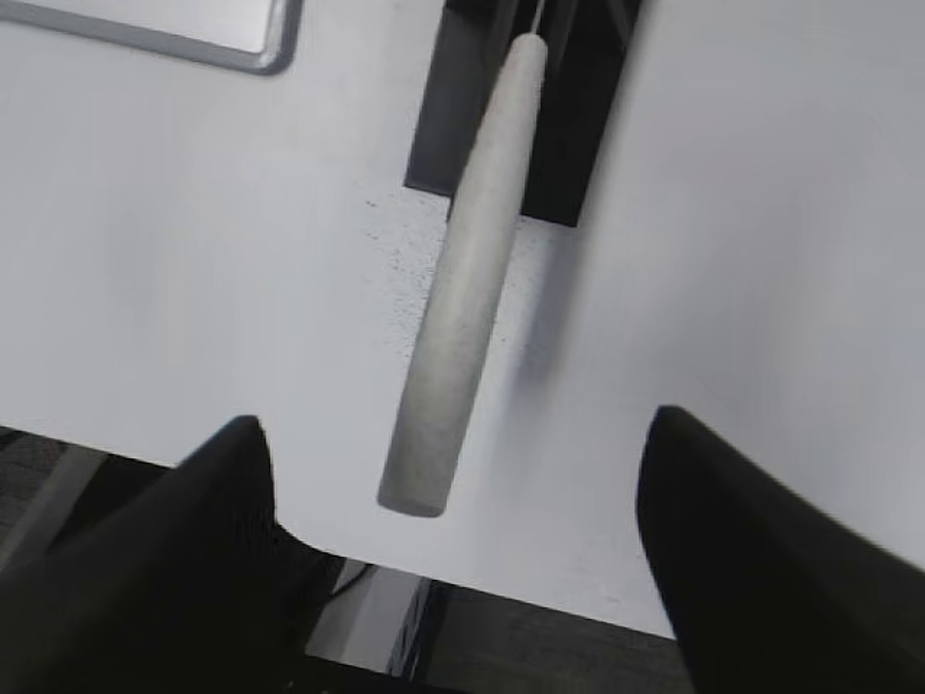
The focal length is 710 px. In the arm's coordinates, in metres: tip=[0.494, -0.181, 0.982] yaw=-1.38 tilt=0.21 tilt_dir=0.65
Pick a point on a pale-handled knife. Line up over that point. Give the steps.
Pale-handled knife: pixel (458, 288)
Where the gripper would land: (475, 366)
Error right in the image ≈ -0.004 m
Error up in the image ≈ 0.019 m
Image right, in the arm's axes = (cos(yaw), sin(yaw)) = (cos(-1.38), sin(-1.38)) = (0.190, -0.982)
Image up, in the arm's axes = (-sin(yaw), cos(yaw)) = (0.982, 0.190)
Move = error right × image right + error up × image up = -0.004 × (0.190, -0.982) + 0.019 × (0.982, 0.190) = (0.018, 0.008) m
Target = tip + move = (0.494, -0.181) + (0.018, 0.008) = (0.512, -0.173) m
Distance to move = √(0.018² + 0.008²) = 0.01970 m
Already lined up (within 0.02 m)? 0.01970 < 0.02, so yes
